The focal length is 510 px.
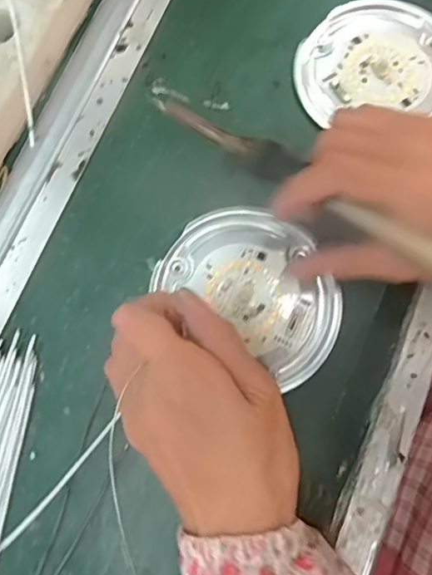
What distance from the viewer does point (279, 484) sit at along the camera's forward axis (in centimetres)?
24.4

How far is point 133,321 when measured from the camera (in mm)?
241

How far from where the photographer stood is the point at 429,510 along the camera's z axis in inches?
15.30

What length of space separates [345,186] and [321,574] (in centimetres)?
16.3

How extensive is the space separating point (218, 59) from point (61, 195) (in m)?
0.14

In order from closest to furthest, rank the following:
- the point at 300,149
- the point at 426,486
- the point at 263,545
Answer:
the point at 263,545 → the point at 300,149 → the point at 426,486

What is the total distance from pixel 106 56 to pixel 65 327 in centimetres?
18.5

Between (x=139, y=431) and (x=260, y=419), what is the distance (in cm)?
5.7

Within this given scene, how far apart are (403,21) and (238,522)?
31.5cm

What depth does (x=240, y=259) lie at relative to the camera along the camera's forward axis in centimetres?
31.0

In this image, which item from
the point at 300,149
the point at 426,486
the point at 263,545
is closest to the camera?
the point at 263,545

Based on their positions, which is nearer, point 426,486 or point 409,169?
point 409,169

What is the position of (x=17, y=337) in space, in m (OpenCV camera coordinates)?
(-0.119, 0.029, 0.308)

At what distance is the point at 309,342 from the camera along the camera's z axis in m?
0.30

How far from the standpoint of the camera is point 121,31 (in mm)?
333

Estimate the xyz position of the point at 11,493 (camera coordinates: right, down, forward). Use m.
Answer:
(-0.114, 0.111, 0.298)

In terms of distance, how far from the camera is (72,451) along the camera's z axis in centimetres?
30.1

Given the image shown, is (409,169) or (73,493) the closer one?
(409,169)

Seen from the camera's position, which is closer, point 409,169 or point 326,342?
point 409,169

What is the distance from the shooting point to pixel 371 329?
12.12 inches

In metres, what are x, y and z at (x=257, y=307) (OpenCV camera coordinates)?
(0.023, 0.009, 0.306)

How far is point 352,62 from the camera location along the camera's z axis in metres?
0.33

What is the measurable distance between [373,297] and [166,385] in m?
0.14
